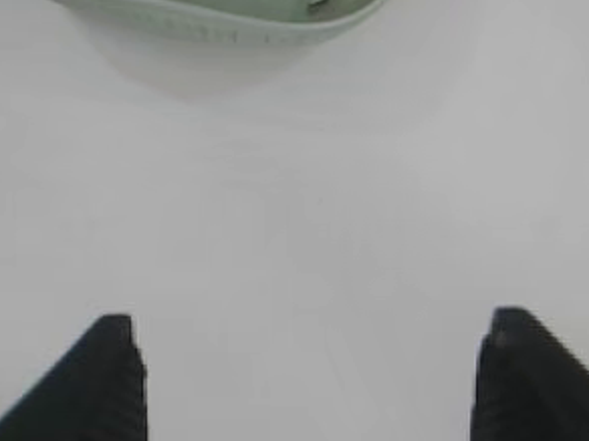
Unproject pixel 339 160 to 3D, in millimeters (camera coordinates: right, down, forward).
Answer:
(18, -24, 393)

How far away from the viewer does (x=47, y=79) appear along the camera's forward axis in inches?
15.27

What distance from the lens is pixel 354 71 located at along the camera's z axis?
39.5cm

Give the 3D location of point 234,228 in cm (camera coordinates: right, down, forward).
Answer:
(-2.3, 0.3, 39.0)

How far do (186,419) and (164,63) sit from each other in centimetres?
13.8

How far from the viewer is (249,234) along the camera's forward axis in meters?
0.39

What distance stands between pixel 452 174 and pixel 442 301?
1.99 inches

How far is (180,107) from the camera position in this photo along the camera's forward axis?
0.39 metres

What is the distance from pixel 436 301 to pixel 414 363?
26mm

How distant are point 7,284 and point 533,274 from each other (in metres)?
0.20

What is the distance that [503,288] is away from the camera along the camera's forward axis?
1.296 feet

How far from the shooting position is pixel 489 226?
0.40 meters

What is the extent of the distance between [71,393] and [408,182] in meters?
0.31

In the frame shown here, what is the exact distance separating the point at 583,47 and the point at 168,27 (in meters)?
0.17

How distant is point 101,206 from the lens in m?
0.39

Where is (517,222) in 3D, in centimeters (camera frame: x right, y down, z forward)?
(8.9, 0.1, 39.6)

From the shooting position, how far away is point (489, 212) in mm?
396

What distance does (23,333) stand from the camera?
1.259ft
